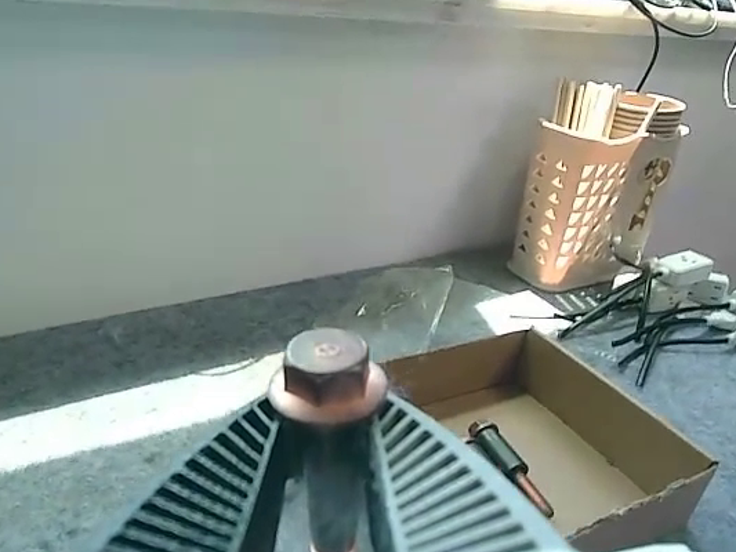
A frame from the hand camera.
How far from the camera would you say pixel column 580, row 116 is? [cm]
64.7 centimeters
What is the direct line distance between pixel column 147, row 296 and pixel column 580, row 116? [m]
0.457 meters
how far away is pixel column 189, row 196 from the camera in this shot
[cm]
50.1 centimeters
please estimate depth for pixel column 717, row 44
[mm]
746 millimeters
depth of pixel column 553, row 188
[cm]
60.9 centimeters
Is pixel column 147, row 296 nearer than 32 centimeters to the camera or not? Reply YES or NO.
NO
